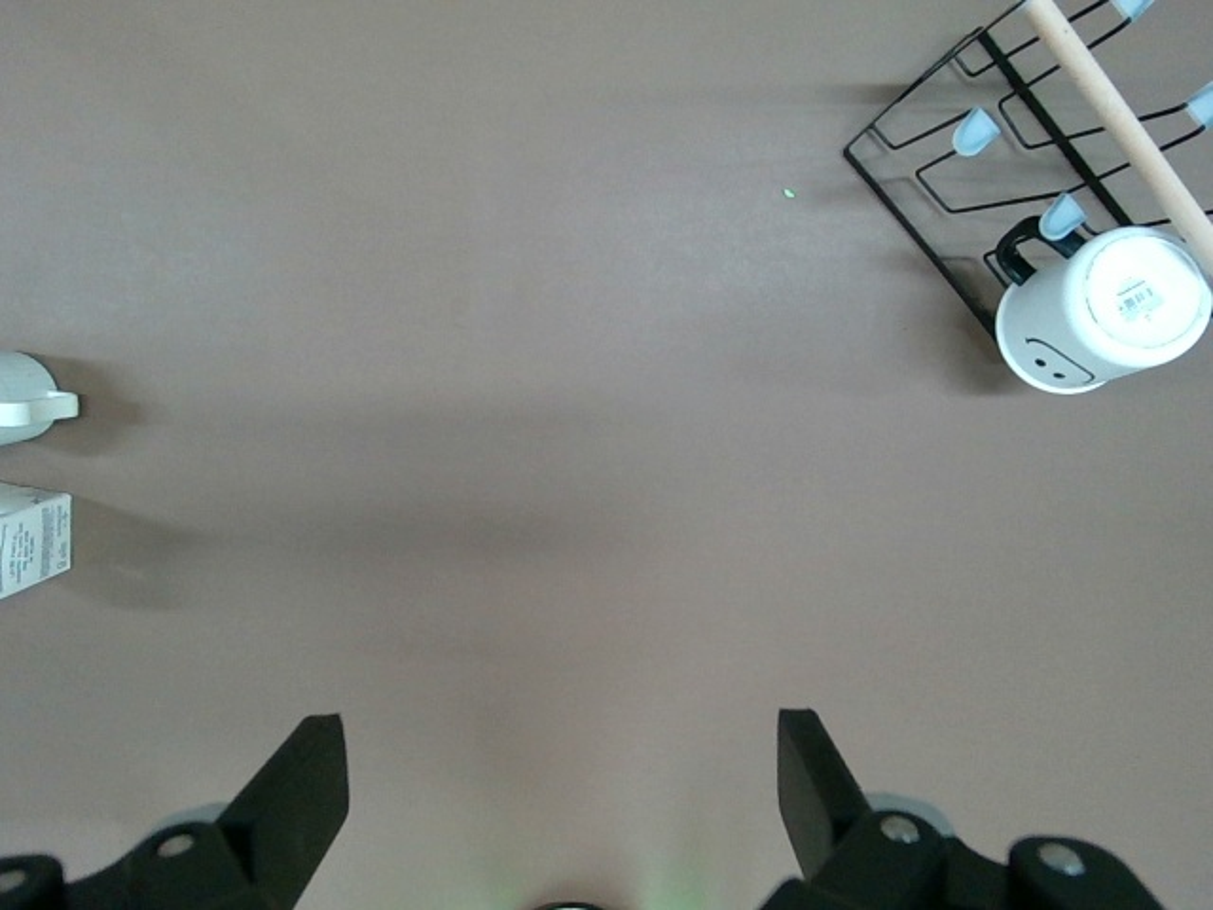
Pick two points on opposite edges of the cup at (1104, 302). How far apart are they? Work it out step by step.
Real size ≈ 9.6 cm
Edges: (1104, 234), (1104, 383)
Apparent size = 383 − 234 = 149 px
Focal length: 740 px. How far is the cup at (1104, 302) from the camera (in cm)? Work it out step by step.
Depth = focal length × real size / apparent size = 740 × 9.6 / 149 = 47.7 cm
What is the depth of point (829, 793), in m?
0.12
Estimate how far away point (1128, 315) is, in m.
0.43
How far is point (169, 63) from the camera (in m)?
0.57
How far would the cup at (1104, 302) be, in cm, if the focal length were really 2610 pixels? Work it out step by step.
Depth = focal length × real size / apparent size = 2610 × 9.6 / 149 = 168.2 cm
